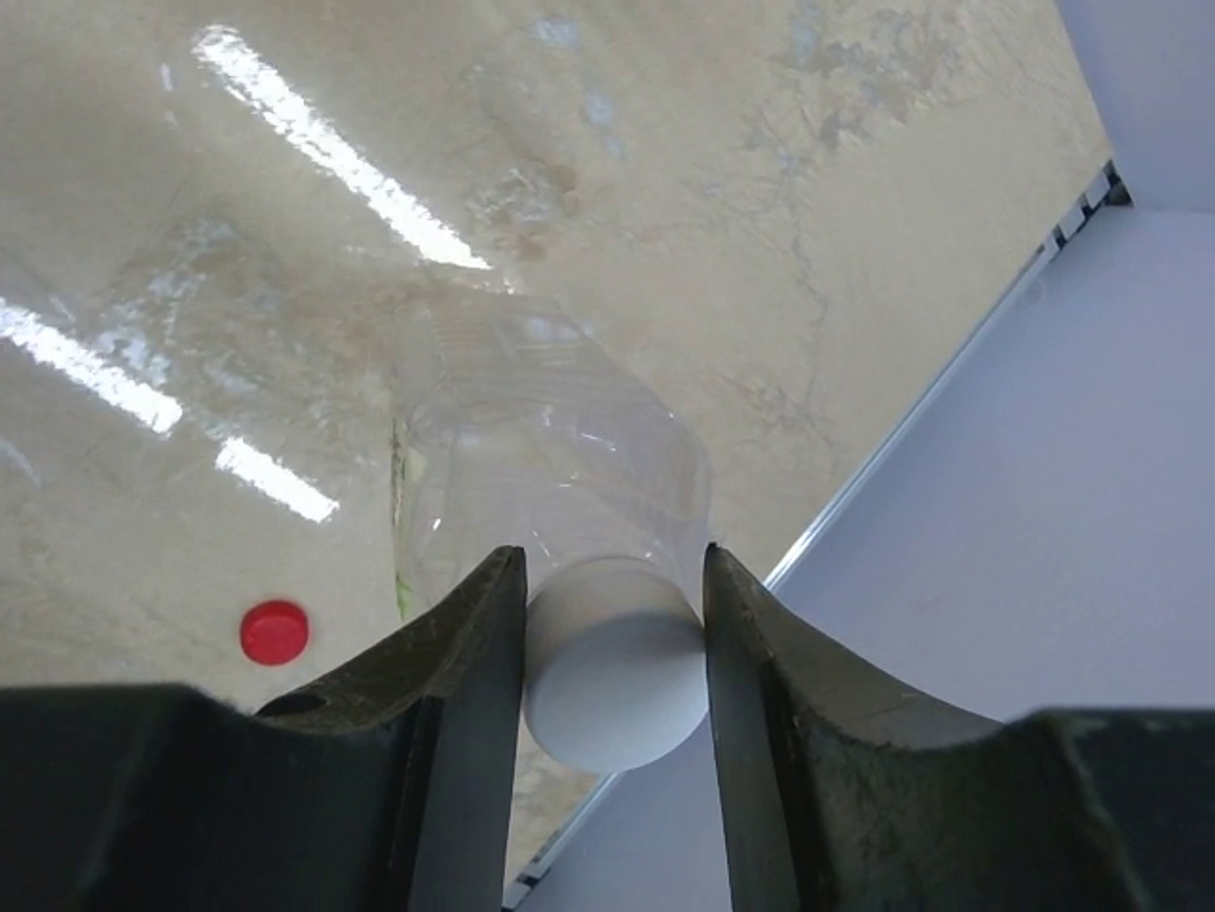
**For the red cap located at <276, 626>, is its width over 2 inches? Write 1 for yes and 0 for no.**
0

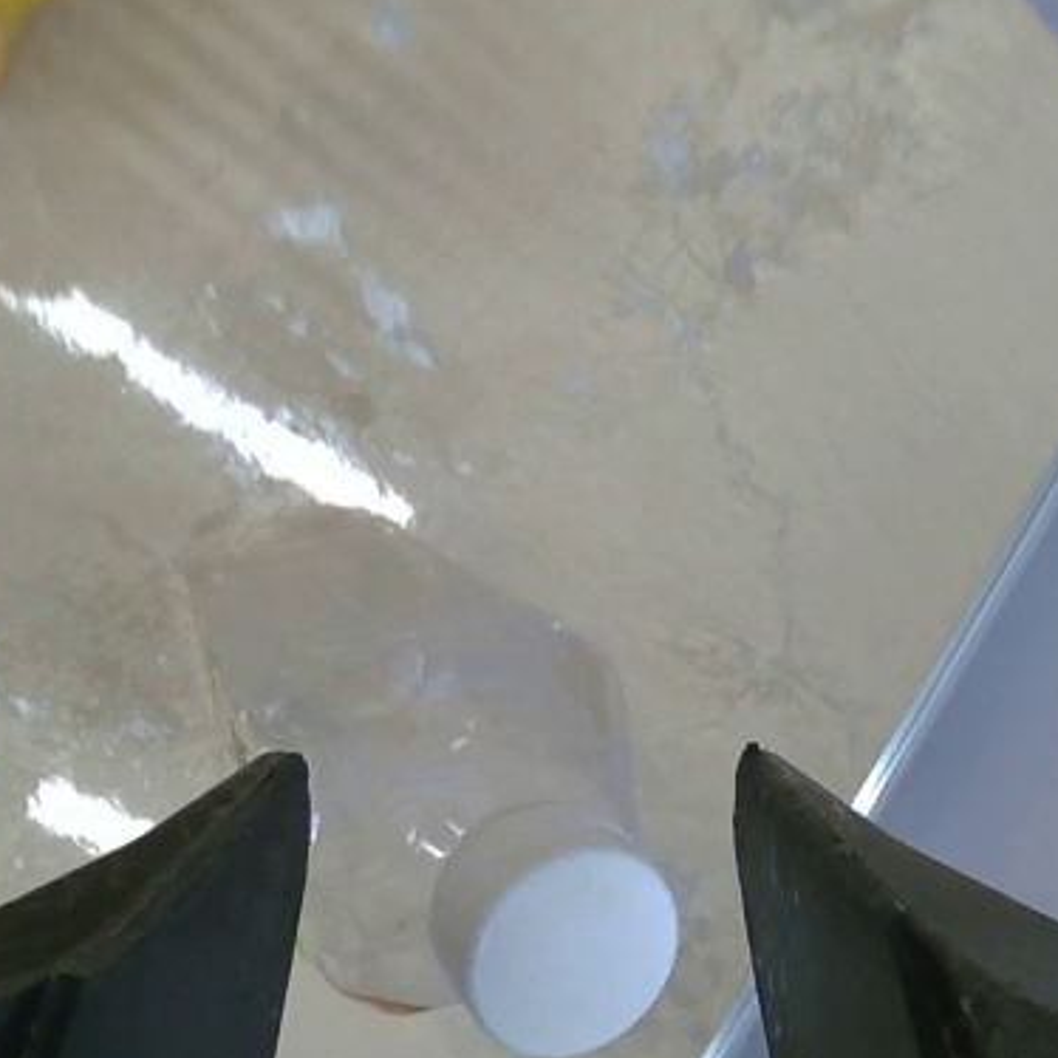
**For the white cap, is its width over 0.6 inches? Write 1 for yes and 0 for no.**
1

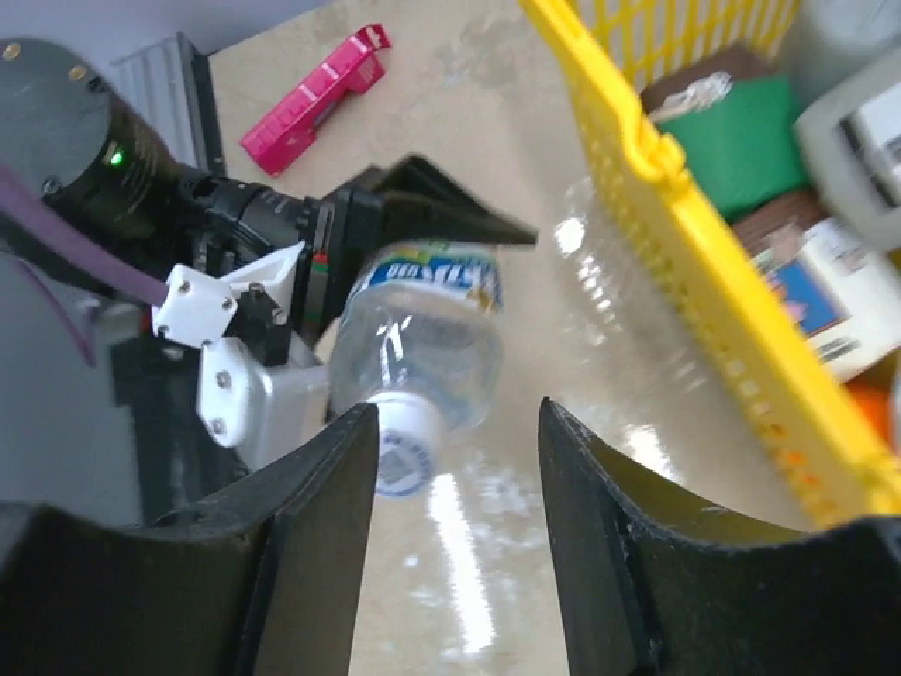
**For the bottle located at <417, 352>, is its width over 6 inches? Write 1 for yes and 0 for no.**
0

